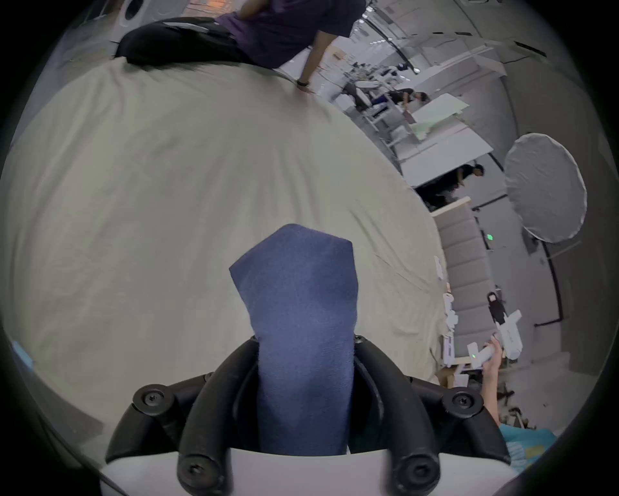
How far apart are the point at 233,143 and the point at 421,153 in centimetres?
397.2

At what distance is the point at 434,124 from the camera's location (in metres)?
2.639

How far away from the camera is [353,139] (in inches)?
24.35

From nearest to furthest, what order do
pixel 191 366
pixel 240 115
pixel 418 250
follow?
1. pixel 191 366
2. pixel 240 115
3. pixel 418 250

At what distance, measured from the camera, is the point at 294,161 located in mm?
367

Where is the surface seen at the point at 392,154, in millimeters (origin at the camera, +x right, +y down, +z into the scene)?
(1534, -1750, 2889)

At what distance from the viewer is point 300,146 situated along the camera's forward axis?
0.397 meters

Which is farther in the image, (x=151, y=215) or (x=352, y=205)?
(x=352, y=205)

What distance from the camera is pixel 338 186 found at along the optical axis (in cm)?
43.1

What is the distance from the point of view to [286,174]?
341 millimetres

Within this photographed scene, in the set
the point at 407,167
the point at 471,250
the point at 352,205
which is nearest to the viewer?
the point at 352,205

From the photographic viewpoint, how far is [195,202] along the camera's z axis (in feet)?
0.727

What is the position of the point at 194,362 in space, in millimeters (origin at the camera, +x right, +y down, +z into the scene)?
(-136, 133, 161)

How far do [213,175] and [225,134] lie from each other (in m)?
0.107

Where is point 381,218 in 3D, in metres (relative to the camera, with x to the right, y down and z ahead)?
(0.212, -0.092, 0.516)

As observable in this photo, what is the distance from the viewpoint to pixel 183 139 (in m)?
0.226

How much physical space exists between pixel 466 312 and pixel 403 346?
0.934 metres

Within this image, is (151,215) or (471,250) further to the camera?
(471,250)

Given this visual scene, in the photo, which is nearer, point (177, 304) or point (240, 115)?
point (177, 304)

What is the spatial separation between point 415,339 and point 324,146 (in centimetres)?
63.8

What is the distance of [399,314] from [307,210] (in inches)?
14.16

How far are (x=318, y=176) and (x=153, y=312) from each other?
393 mm

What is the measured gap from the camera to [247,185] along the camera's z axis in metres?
0.281
